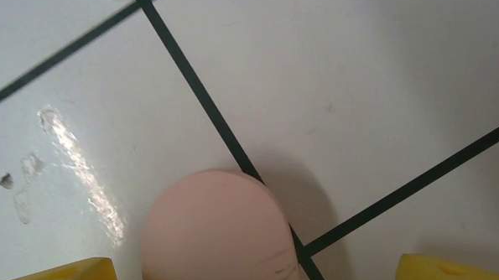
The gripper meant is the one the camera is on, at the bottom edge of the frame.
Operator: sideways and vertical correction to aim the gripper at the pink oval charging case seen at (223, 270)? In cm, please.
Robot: left: 0.8 cm, up: 0.6 cm
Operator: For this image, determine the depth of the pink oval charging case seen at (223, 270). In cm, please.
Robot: about 8.6 cm
